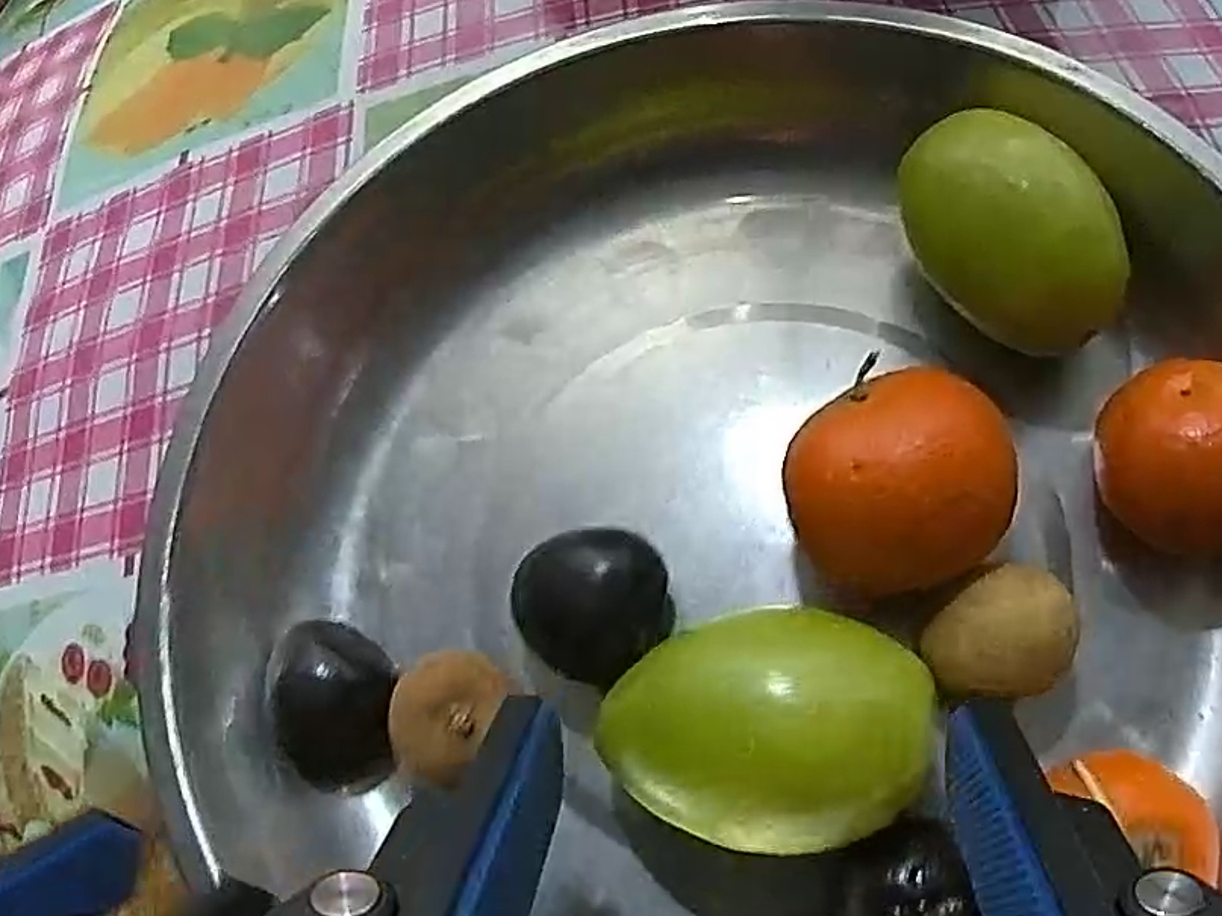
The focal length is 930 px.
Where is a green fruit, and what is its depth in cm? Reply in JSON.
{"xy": [763, 727], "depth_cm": 13.0}
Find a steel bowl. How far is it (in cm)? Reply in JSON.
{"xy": [586, 297], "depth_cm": 19.5}
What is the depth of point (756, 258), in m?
0.19
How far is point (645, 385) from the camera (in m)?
0.19
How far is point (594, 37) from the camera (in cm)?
18.1
